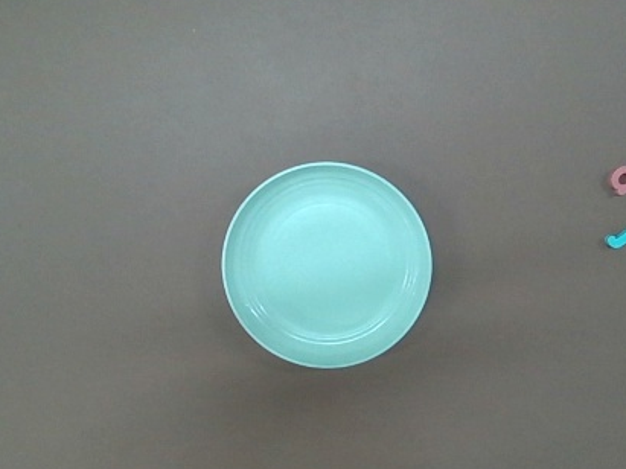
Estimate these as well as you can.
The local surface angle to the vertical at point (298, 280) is 89 deg.
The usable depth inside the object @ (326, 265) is 0.8 inches.
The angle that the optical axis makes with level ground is 84 deg.
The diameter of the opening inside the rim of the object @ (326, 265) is 7.3 inches.
